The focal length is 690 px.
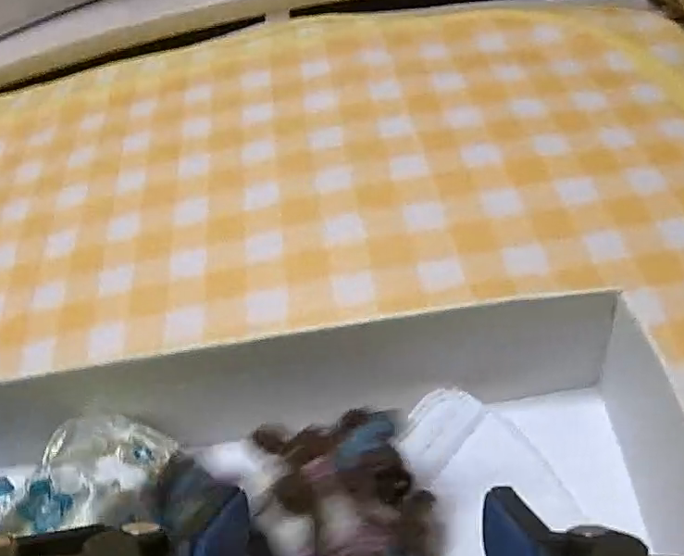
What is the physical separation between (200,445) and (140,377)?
38 millimetres

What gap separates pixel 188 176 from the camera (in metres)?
0.385

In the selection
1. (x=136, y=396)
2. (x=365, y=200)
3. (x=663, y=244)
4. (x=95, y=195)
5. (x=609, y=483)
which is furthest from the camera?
(x=95, y=195)

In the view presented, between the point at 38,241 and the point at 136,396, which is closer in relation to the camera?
the point at 136,396

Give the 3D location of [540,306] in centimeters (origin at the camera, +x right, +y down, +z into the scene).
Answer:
(6.7, 0.9, 22.7)

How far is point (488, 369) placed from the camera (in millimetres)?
241

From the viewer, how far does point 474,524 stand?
0.216 metres

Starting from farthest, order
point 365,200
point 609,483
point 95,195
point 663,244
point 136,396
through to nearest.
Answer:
point 95,195 → point 365,200 → point 663,244 → point 136,396 → point 609,483

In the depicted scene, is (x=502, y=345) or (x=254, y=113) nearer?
(x=502, y=345)

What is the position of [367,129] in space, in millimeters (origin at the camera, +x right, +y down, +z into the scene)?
(14, -85, 389)

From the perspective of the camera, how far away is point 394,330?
0.765 ft

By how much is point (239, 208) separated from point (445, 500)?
0.197m

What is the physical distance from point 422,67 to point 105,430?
11.96 inches

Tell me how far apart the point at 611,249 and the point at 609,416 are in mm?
93

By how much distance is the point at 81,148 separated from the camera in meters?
0.428

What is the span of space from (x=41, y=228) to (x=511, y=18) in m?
0.345

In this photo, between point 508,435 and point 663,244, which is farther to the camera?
point 663,244

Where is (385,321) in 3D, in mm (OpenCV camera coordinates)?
(15, 14, 231)

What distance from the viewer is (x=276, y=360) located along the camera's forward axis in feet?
0.780

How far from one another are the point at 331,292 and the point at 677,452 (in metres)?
0.167

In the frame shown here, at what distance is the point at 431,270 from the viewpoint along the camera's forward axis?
30.7 centimetres

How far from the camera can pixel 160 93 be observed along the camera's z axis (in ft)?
1.495

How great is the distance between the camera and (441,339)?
0.235 metres
